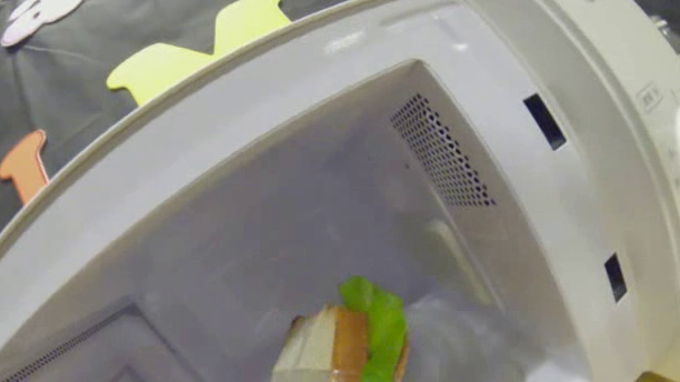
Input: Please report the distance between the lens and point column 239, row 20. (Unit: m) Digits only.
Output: 0.555
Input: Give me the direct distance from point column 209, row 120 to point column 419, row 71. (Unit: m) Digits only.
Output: 0.071
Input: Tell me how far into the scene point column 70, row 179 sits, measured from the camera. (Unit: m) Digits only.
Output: 0.090
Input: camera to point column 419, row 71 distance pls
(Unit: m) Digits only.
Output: 0.116
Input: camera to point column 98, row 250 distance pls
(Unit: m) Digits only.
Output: 0.091
